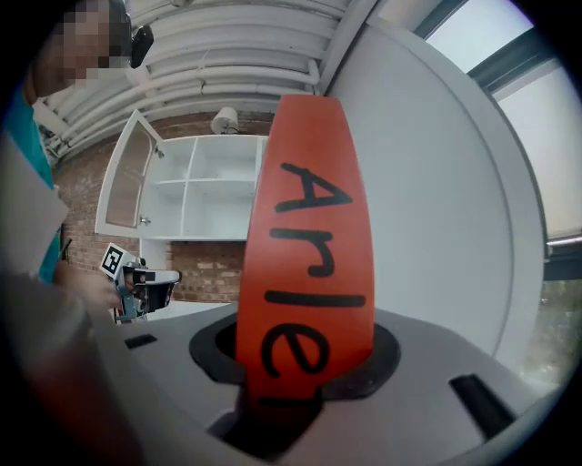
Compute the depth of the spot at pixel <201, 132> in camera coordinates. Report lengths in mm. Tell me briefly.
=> The camera sees the spot at pixel <201, 132> at a depth of 957mm.
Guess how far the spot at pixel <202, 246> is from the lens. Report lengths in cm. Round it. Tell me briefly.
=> In camera coordinates, the spot at pixel <202, 246> has a depth of 90cm.
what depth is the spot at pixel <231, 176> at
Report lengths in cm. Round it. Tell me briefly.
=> The estimated depth of the spot at pixel <231, 176> from the camera is 92cm.
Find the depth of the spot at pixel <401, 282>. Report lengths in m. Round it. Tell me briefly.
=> From the viewpoint of this photo, the spot at pixel <401, 282> is 0.51m away.
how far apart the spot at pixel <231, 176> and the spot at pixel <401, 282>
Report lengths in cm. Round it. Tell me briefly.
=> The distance of the spot at pixel <231, 176> from the spot at pixel <401, 282> is about 122cm.
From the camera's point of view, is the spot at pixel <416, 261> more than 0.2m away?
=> yes
